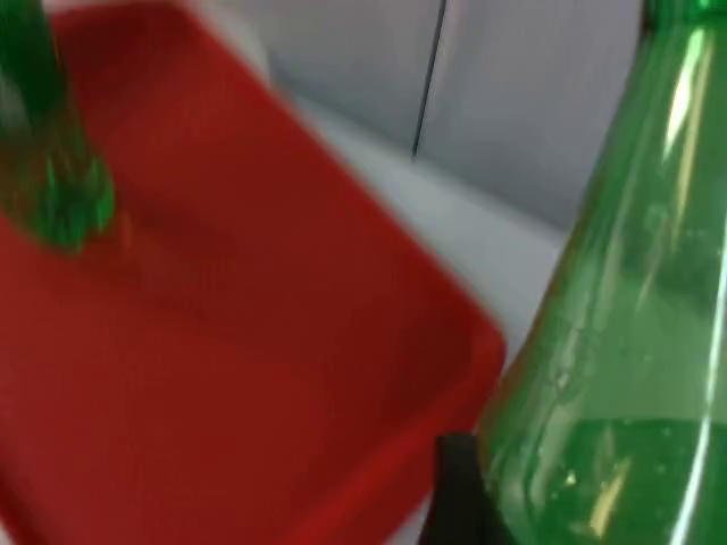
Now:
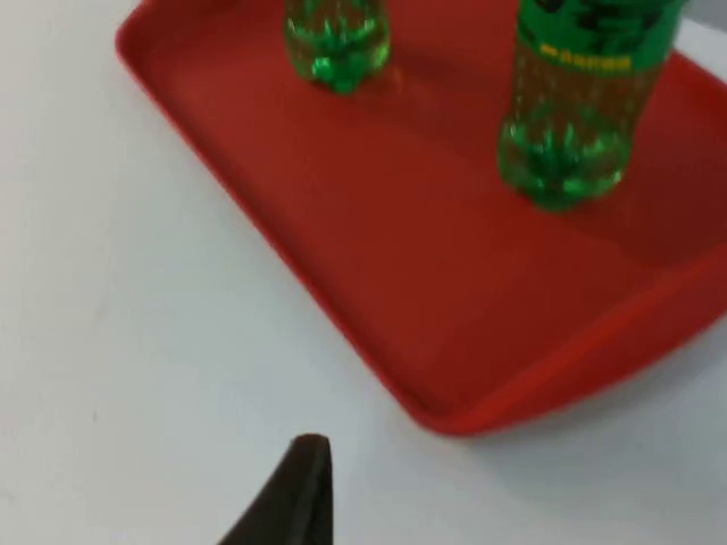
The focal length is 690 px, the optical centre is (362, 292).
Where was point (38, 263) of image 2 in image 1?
out of view
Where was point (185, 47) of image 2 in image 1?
out of view
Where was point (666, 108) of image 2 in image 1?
[381, 259]
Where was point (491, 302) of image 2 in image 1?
[194, 478]
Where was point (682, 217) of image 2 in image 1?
[382, 379]
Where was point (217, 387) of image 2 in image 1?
out of view
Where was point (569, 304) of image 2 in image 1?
[269, 478]
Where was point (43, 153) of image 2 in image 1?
out of view
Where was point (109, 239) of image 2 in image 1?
out of view
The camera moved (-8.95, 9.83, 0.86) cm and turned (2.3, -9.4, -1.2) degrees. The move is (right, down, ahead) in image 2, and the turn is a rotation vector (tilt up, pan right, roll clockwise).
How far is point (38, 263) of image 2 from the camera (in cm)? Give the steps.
In image 1: out of view, so can't triangulate
Depth by eye ≈ 37.4 cm
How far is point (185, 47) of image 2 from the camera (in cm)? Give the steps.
In image 1: out of view, so can't triangulate
Depth by eye ≈ 44.6 cm
